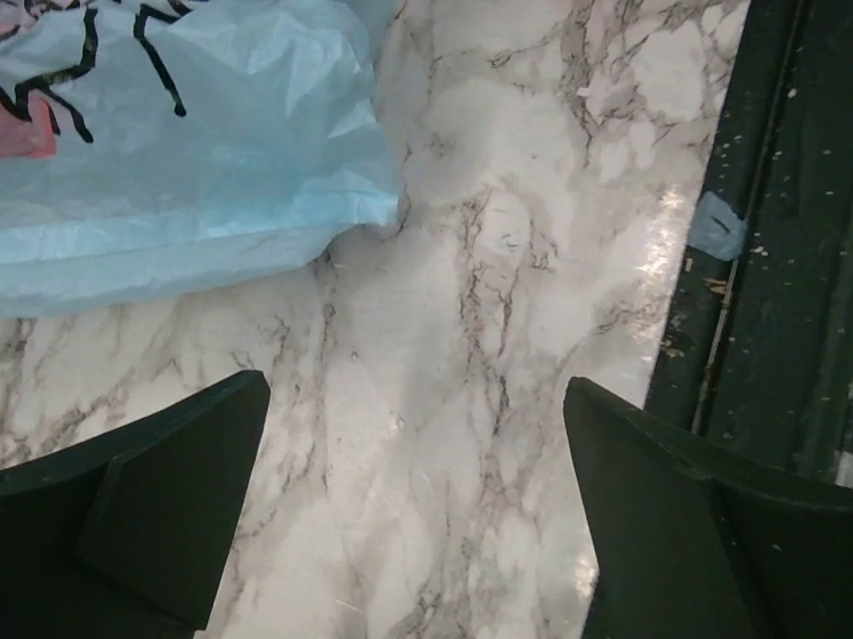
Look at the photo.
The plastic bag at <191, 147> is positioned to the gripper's left.
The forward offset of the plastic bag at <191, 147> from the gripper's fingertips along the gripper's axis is 8 centimeters.
